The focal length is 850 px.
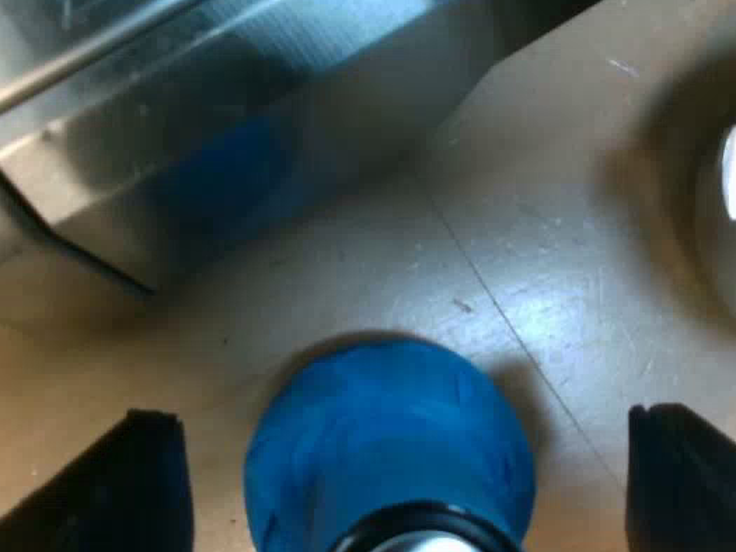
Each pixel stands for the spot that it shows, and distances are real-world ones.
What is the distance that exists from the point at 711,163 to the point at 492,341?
5.1cm

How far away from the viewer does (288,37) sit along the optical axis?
10.4 centimetres

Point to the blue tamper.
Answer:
(387, 458)

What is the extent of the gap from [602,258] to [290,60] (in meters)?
0.081

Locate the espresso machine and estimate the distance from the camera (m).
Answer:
(215, 108), 0.105 m

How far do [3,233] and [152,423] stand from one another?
0.029 metres

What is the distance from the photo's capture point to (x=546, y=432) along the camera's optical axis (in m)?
0.160

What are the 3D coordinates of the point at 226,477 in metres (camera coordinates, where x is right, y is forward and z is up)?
(-0.026, 0.157, -0.037)

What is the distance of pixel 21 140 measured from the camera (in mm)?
100

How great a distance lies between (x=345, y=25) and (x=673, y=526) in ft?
0.242

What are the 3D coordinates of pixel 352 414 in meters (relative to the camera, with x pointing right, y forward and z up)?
(-0.002, 0.137, -0.022)

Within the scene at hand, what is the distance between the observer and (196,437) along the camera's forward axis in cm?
15.7

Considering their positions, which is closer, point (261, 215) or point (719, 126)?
point (261, 215)

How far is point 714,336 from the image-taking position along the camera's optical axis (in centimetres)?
16.2

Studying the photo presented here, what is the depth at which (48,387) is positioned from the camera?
0.156 meters

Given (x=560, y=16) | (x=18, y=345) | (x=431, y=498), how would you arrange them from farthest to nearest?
(x=18, y=345) > (x=560, y=16) > (x=431, y=498)

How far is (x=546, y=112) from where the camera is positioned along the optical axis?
16.0cm

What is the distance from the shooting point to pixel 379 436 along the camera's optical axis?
127mm

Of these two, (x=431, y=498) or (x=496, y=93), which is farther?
(x=496, y=93)
